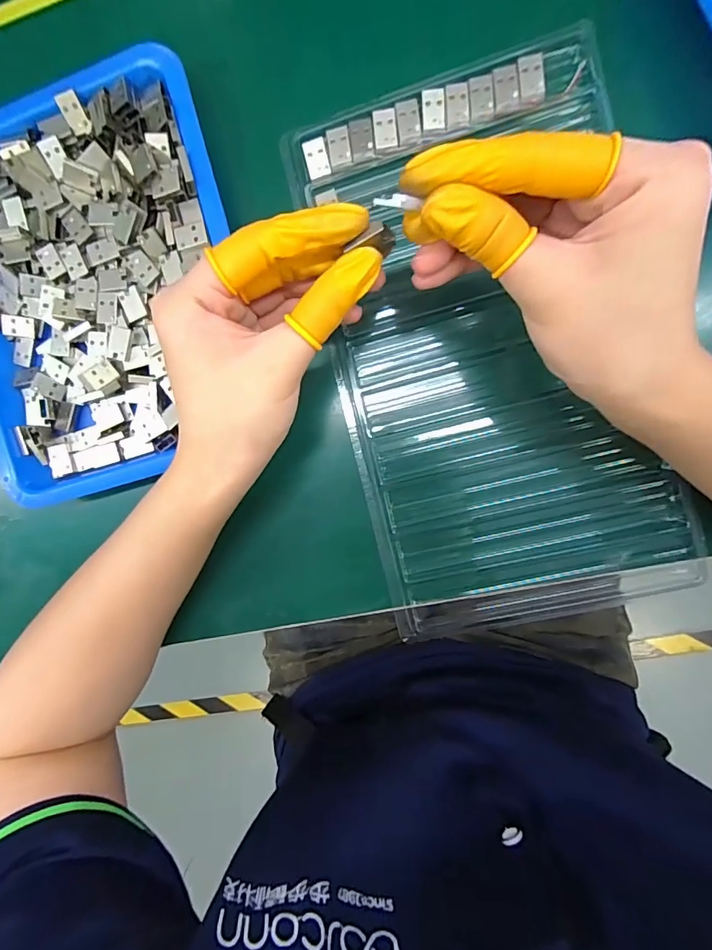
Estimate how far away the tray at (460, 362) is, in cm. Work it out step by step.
Edges: (433, 77), (559, 615)
Real size ≈ 30.2 cm
Size in the image = √((559 − 433)² + (615 − 77)²) = 553 px
Focal length ≈ 440 px
Depth = focal length × real size ÷ size in the image = 440 × 30.2 ÷ 553 = 24.0 cm
